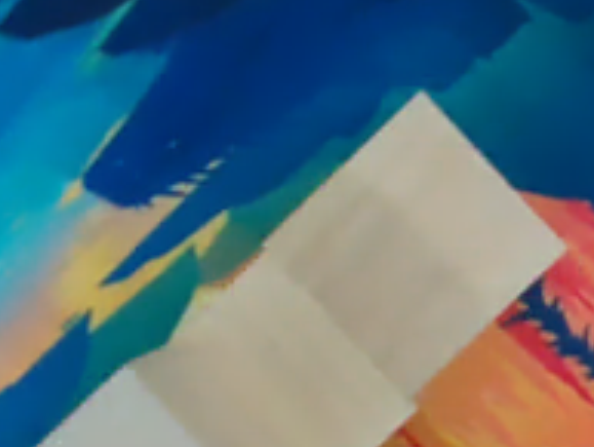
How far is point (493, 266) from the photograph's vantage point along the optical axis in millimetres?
404

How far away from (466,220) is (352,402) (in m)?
0.063

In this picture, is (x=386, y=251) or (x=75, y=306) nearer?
(x=386, y=251)

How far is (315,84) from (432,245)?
0.087 metres

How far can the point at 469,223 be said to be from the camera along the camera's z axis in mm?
404

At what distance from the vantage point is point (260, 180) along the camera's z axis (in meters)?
0.467

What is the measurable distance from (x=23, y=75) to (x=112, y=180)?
0.044 m

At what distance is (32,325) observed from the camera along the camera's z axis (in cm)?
47.0

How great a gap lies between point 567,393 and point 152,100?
0.169m

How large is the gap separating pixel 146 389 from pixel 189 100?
0.477 feet

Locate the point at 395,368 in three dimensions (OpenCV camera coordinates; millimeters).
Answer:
(29, 42, 404)

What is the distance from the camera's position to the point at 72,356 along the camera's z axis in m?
0.469

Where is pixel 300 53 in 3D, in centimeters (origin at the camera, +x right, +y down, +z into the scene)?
(0.1, -5.6, 46.7)

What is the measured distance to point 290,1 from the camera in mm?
468

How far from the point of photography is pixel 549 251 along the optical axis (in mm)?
403

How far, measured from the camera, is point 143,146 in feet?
1.541

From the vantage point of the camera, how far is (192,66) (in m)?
0.469

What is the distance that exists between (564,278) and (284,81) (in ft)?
0.375

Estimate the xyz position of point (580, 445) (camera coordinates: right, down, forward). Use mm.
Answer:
(95, 75, 459)
